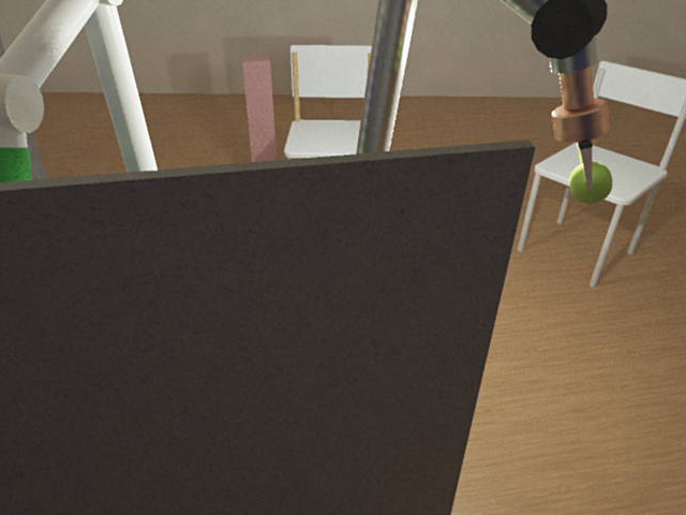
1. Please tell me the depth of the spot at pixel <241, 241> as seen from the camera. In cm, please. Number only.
66.5
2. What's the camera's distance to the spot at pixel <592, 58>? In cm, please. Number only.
87.1
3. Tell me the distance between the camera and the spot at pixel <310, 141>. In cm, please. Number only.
275.8
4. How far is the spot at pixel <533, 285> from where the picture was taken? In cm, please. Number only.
257.5
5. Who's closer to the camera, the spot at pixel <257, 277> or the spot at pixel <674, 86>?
spot at pixel <257, 277>
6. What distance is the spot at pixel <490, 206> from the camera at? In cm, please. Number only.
70.4
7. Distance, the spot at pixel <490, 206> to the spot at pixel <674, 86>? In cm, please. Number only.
214.3
